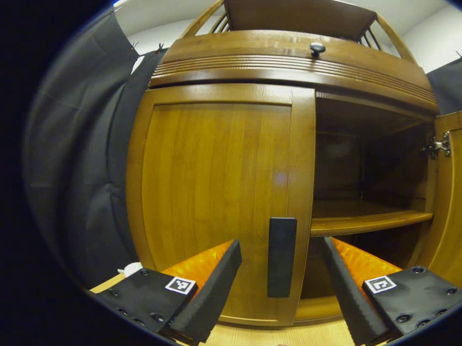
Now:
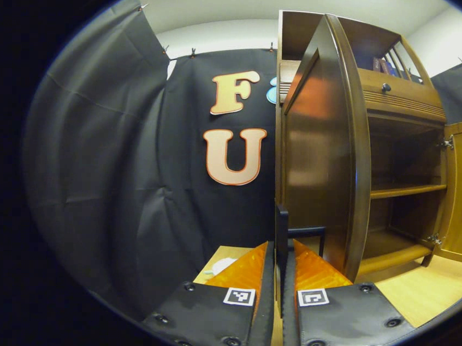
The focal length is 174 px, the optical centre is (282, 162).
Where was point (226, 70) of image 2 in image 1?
hidden
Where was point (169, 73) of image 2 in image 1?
[133, 69]
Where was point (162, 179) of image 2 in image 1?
[109, 175]
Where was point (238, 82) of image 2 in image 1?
hidden
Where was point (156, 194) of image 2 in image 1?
[103, 190]
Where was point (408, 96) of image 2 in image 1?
[368, 64]
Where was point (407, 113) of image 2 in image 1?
[362, 87]
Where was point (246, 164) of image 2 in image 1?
hidden
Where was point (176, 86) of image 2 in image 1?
[137, 81]
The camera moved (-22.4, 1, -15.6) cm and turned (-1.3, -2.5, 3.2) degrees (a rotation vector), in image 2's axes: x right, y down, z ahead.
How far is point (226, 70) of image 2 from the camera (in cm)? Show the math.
Same point in image 1: hidden, so can't triangulate
Estimated depth ~ 88.8 cm
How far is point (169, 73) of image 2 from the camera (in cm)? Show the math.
Same point in image 1: (133, 69)
Lens distortion: too large to triangulate
Estimated depth ~ 83.4 cm
